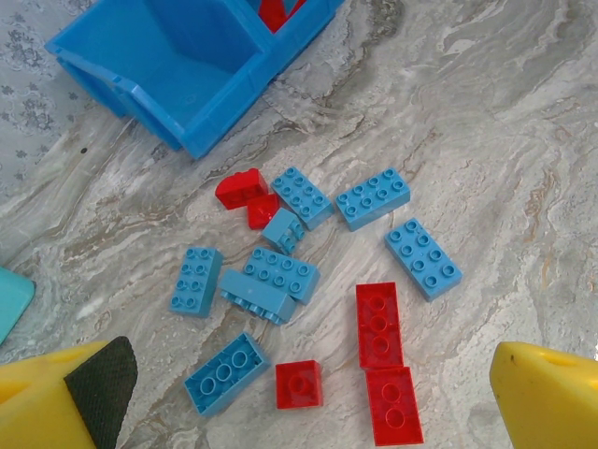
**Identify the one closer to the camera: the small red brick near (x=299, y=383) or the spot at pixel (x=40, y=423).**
spot at pixel (x=40, y=423)

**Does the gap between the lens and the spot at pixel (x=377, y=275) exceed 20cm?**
Yes

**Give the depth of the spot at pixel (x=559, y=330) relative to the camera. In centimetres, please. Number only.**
26.5

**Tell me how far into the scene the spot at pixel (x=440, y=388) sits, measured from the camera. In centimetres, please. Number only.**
26.7

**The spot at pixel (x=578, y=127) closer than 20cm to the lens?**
No

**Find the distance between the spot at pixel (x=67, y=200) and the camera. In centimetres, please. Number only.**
47.1

